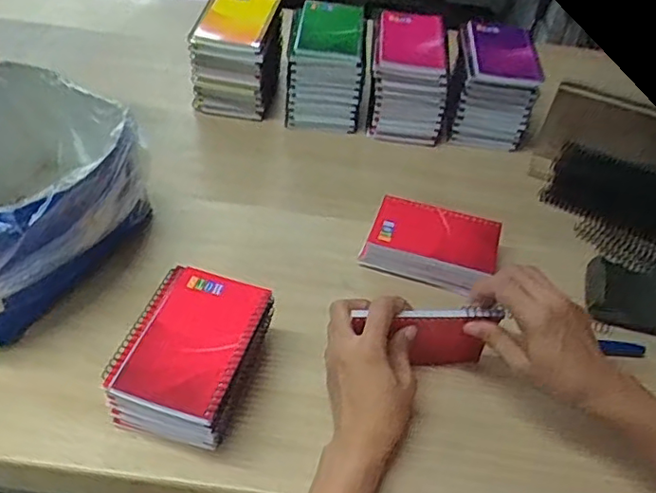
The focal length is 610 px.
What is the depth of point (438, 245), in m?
0.644
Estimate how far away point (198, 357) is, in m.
0.482
